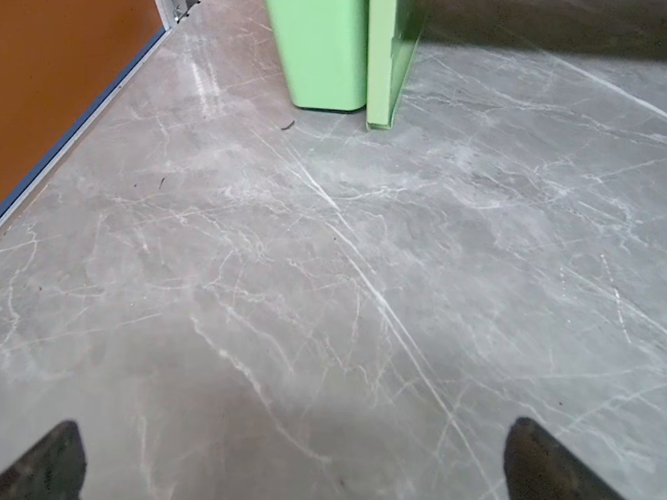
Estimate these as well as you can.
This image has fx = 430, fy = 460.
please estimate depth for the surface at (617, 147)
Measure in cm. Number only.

25.3

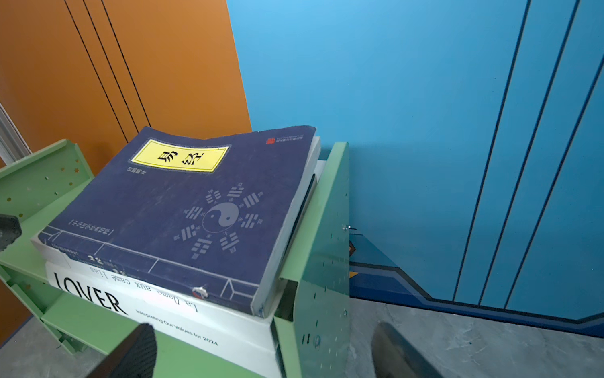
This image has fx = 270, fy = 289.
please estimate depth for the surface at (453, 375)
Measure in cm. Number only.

45.0

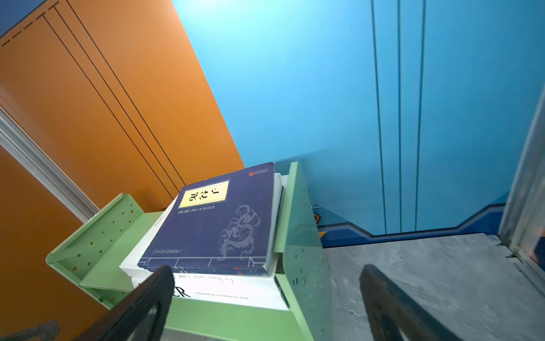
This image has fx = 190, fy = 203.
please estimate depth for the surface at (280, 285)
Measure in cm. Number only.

21.2

